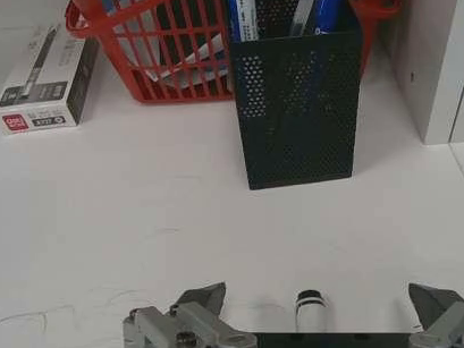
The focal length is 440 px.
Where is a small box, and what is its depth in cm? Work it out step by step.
Position in the image: (45, 87)
Edge pixels: (14, 70), (84, 100)
Apparent span = sqrt((84 - 14)^2 + (100 - 70)^2) = 76 px
True span ≈ 6.6 cm
Depth = focal length * true span / apparent span = 440 * 6.6 / 76 = 38.2 cm
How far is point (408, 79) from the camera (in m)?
0.347
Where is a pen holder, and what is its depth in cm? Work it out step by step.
Position in the image: (295, 82)
Edge pixels: (234, 85), (359, 85)
Apparent span = 359 - 234 = 125 px
True span ≈ 7.1 cm
Depth = focal length * true span / apparent span = 440 * 7.1 / 125 = 25.0 cm
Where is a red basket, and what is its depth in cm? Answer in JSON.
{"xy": [161, 18], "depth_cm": 30.9}
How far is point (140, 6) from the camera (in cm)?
28.2
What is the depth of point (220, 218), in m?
0.288
